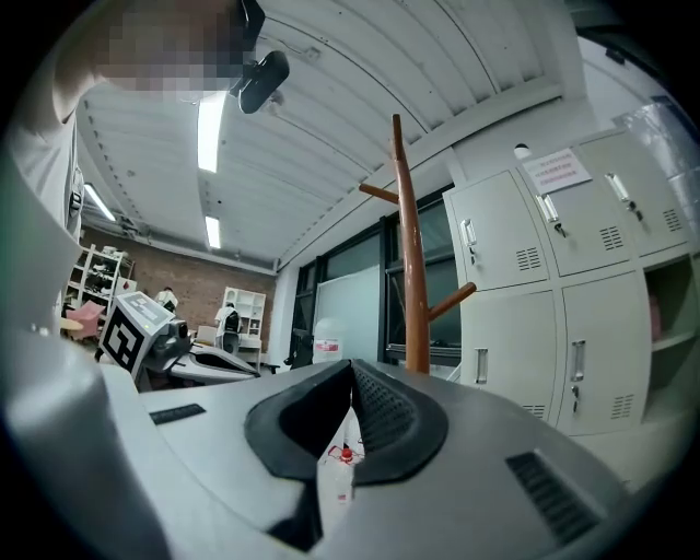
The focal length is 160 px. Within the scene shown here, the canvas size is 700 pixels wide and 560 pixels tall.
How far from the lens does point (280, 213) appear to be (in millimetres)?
2416

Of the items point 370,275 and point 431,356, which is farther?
point 370,275

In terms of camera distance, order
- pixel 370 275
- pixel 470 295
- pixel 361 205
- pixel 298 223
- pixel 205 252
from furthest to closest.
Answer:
pixel 205 252, pixel 298 223, pixel 370 275, pixel 361 205, pixel 470 295

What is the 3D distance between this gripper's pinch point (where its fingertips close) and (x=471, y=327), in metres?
0.53

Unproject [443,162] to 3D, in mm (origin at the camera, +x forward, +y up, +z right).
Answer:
(1146, 1006, 791)

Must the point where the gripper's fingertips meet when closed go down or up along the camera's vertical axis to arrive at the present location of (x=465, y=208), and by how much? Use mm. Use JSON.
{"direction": "up", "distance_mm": 328}

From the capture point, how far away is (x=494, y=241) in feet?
1.45

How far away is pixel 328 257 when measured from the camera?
3.15 m

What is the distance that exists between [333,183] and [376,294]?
145.5cm

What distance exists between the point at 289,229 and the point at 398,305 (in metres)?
2.33

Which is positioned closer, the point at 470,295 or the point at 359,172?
the point at 470,295

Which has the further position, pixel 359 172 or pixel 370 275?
pixel 370 275

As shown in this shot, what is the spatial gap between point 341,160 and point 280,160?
26.59 inches

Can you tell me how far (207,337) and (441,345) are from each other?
457.0 cm

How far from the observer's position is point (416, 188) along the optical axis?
4.899ft

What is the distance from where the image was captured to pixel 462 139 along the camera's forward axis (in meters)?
1.00

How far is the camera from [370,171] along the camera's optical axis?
5.418 ft

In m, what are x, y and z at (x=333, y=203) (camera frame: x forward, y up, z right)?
(2.210, 1.058, -0.267)

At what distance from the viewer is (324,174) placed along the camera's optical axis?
5.637 ft

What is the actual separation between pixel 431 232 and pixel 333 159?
50.90 inches

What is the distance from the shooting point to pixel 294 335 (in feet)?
11.77

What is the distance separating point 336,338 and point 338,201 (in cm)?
177.6

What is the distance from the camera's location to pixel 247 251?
3703 millimetres

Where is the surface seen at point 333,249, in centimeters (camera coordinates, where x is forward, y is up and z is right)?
(294.2, 52.0, -34.1)

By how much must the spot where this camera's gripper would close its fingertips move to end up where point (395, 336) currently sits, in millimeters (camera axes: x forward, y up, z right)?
(1487, -533, 447)

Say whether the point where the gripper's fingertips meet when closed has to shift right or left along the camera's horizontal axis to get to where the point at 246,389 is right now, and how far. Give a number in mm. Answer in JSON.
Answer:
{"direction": "left", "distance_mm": 35}

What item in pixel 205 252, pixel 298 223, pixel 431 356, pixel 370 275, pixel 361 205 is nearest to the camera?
pixel 431 356
